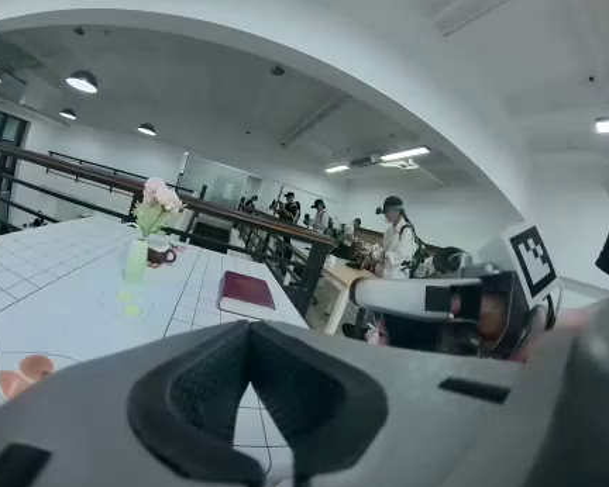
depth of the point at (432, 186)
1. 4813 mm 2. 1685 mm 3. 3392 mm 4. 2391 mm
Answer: 1. 4813 mm
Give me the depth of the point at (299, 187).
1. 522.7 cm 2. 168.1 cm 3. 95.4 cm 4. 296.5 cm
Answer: 1. 522.7 cm
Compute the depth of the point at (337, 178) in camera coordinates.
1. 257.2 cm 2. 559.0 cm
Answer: 2. 559.0 cm
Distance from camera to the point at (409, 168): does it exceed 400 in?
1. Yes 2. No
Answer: 2. No
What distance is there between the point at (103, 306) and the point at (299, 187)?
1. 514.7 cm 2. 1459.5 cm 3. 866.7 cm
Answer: 1. 514.7 cm
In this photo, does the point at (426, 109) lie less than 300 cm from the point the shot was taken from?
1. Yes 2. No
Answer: 1. Yes
